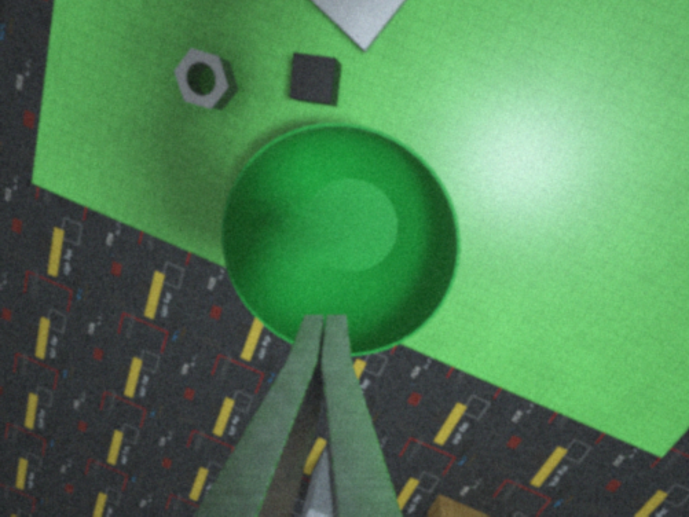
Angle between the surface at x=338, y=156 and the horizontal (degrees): 47°
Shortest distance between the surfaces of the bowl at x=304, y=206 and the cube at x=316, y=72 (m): 0.02 meters
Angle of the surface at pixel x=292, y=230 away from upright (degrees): 51°
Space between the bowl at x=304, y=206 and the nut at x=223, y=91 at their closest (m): 0.07 meters
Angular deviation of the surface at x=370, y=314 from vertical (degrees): 31°
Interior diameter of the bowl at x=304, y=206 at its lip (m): 0.16 meters
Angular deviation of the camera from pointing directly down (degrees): 20°
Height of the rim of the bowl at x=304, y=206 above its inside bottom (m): 0.07 meters
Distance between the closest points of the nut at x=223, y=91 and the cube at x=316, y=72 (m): 0.05 meters
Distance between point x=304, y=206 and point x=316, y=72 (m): 0.11 meters
